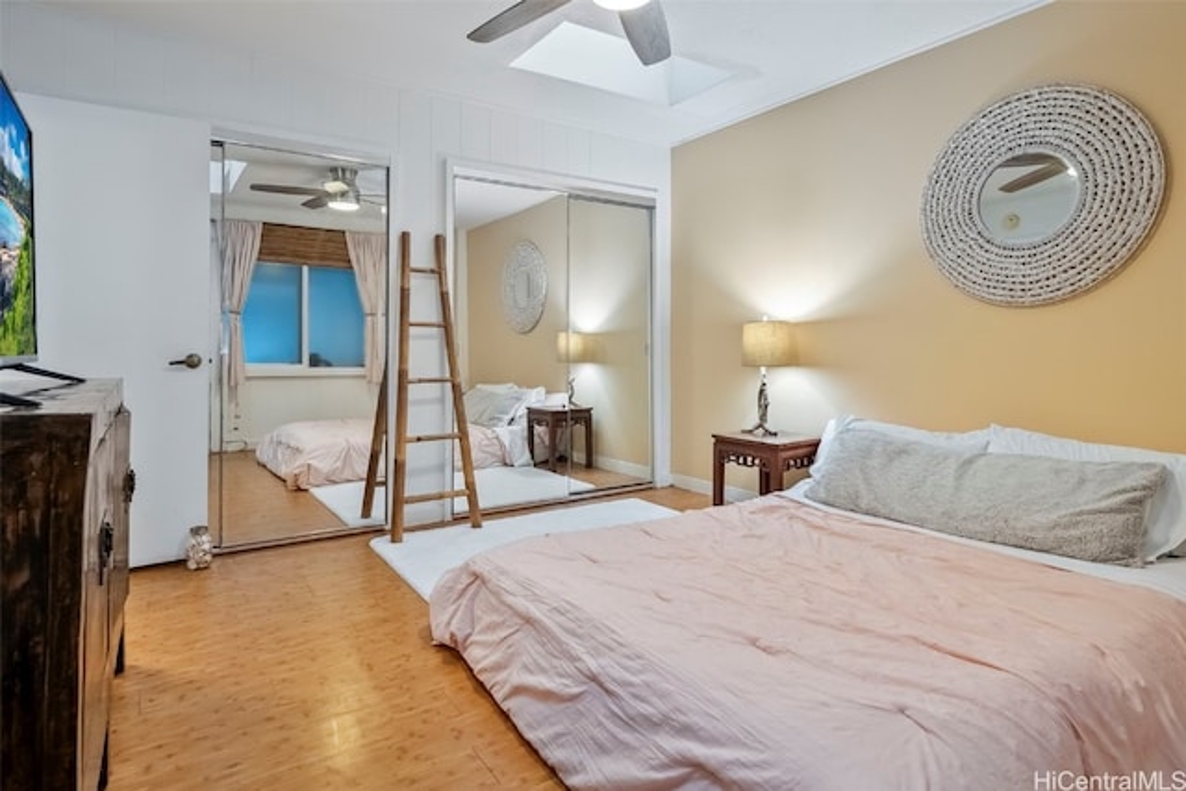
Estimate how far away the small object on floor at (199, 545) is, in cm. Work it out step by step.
Opposite edges: (199, 525), (199, 570)
Physical size ≈ 21.0 cm
Size in pixels = 570 - 525 = 45 px
Focal length ≈ 660 px
Distance from the camera = focal length · physical size / size in pixels = 660 · 21.0 / 45 = 308.0 cm
